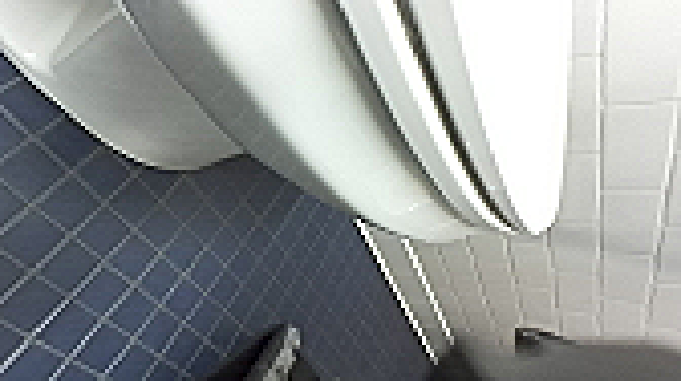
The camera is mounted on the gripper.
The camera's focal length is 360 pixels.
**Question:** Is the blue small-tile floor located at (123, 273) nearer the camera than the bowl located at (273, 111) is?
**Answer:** nope

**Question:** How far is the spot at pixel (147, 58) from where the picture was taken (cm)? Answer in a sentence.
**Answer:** In camera coordinates, the spot at pixel (147, 58) has a depth of 33 cm.

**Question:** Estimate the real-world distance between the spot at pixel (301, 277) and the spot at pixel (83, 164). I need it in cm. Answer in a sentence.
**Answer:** Taking depth into account, the spot at pixel (301, 277) and the spot at pixel (83, 164) are 44 cm apart.

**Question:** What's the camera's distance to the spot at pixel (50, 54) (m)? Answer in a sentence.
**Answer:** The range from the camera to the spot at pixel (50, 54) is 0.39 m.

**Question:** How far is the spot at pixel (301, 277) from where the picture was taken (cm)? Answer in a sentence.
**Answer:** Looking through the camera, the spot at pixel (301, 277) is about 74 cm away.

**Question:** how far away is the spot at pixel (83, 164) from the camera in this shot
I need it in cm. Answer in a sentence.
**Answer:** Relative to the camera, the spot at pixel (83, 164) sits at a depth of 44 cm.

